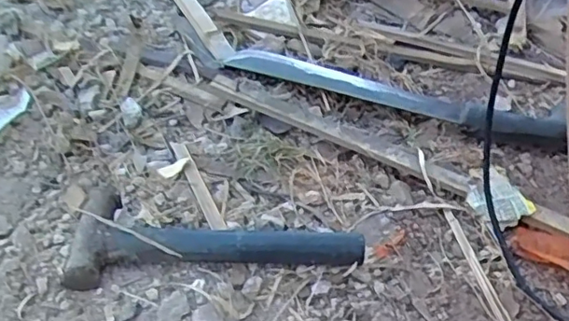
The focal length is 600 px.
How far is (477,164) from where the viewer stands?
59.2cm

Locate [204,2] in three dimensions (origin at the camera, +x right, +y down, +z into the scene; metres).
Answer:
(-0.099, -0.196, 0.745)

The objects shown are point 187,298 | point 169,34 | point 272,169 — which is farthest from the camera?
point 169,34

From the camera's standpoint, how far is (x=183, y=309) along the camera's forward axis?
0.443 metres

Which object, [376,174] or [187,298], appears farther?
[376,174]

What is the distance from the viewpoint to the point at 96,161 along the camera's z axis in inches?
20.65

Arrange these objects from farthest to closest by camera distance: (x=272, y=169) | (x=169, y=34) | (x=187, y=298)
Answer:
(x=169, y=34)
(x=272, y=169)
(x=187, y=298)

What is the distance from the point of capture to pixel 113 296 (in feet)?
1.486

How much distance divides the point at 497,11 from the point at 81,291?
2.125ft

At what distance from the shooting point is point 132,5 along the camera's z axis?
2.330ft

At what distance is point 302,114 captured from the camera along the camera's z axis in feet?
1.975

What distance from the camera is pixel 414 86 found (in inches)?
27.18

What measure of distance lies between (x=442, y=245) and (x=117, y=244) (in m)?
0.275

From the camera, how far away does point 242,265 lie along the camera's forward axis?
19.03 inches

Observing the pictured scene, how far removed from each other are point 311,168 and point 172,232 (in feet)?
0.499

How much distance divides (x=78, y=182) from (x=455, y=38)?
1.627 ft

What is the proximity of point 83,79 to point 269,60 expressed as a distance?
19.8cm

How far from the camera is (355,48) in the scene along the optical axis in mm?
706

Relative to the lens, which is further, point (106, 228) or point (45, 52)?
point (45, 52)

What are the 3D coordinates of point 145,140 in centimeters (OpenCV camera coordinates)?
(-12.8, -1.8, 55.2)

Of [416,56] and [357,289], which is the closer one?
[357,289]

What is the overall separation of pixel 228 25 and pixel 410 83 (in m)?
0.221

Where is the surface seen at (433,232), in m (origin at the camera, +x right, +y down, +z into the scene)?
(0.133, 0.065, 0.537)
